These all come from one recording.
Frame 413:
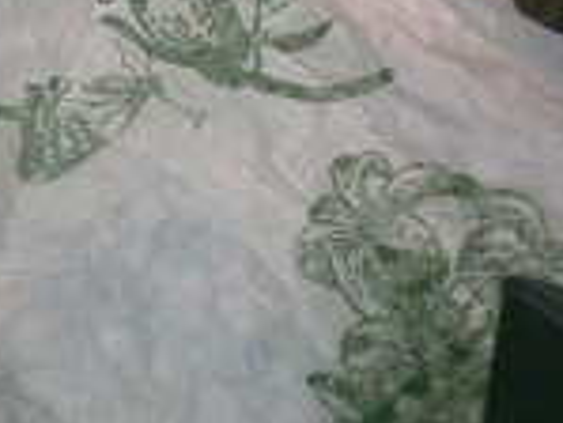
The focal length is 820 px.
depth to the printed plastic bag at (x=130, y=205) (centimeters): 12.4
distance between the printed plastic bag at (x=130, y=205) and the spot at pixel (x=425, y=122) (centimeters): 5.1
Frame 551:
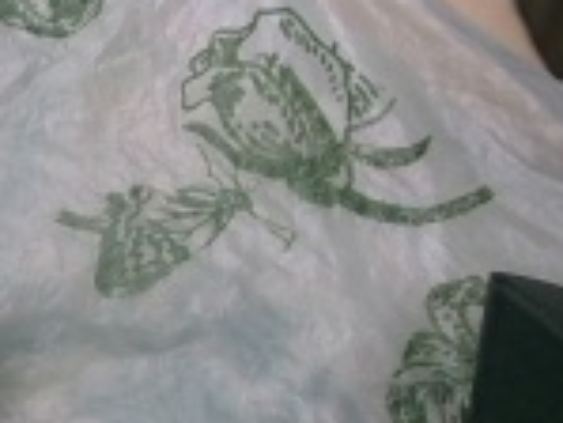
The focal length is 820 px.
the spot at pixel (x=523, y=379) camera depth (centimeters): 9.2
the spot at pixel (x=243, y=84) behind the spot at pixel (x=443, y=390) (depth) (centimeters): 2.5
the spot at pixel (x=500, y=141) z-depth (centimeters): 13.3
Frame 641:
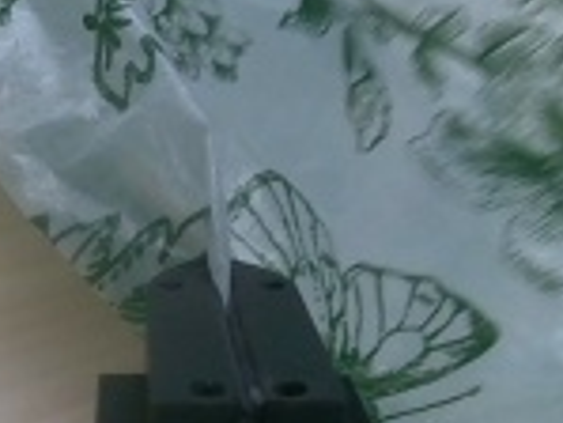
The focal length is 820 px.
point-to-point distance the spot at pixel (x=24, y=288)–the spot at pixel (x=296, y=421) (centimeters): 7.9
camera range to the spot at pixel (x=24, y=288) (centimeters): 14.2
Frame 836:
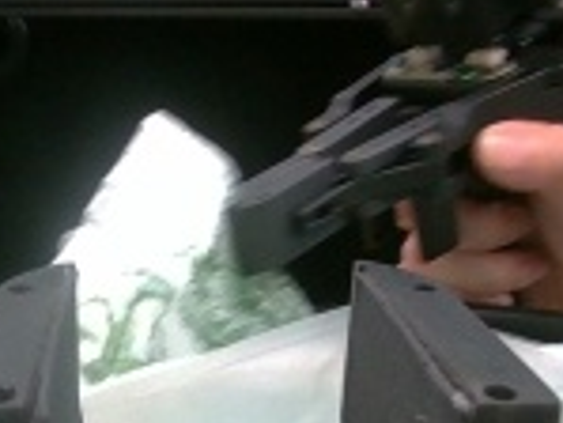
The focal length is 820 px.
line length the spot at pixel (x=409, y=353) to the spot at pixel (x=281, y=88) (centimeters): 124.0
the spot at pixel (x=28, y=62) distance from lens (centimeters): 148.1
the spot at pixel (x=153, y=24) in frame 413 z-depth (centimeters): 14.4
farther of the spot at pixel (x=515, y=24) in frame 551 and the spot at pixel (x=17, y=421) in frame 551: spot at pixel (x=515, y=24) in frame 551
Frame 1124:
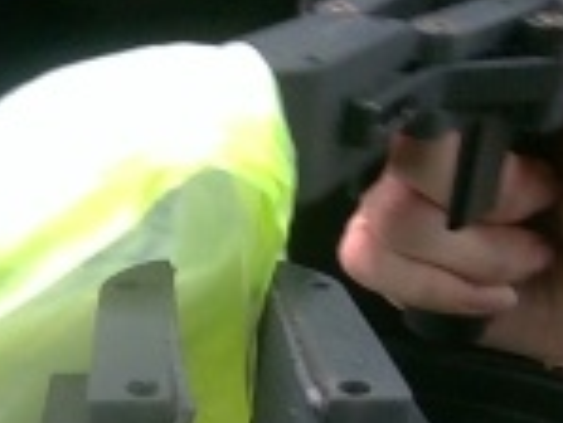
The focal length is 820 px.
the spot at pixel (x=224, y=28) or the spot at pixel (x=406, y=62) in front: spot at pixel (x=406, y=62)
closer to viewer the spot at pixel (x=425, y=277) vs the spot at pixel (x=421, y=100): spot at pixel (x=421, y=100)
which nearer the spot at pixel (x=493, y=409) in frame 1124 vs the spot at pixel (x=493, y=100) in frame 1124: spot at pixel (x=493, y=100) in frame 1124
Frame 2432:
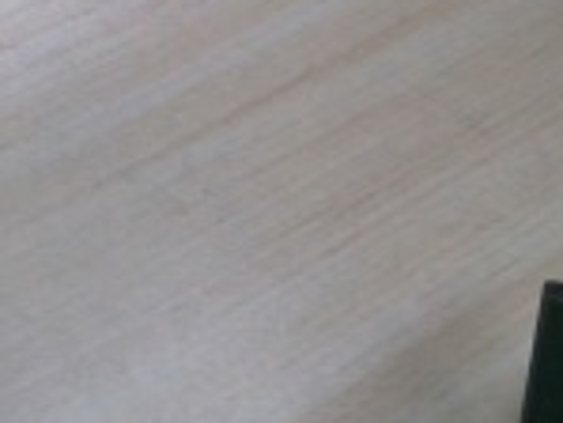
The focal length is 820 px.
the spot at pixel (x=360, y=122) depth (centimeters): 14.2
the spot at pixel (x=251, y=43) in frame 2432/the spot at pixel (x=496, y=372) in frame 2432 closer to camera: spot at pixel (x=496, y=372) in frame 2432
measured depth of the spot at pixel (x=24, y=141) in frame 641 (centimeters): 11.0
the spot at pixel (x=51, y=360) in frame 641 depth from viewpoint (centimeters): 13.6
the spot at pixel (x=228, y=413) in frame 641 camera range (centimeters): 8.0
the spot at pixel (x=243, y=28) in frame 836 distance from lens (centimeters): 131.9
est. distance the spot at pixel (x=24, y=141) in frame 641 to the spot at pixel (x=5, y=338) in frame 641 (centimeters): 4.3
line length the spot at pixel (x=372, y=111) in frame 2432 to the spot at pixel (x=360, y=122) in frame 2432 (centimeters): 0.3
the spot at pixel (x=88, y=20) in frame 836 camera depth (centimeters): 142.1
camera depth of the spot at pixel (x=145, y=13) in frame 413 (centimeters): 14.5
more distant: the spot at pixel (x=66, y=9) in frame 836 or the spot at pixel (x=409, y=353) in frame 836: spot at pixel (x=66, y=9) in frame 836
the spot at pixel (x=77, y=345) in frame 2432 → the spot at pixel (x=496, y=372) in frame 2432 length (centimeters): 6.0
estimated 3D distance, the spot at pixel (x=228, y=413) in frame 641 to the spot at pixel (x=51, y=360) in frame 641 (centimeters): 6.7
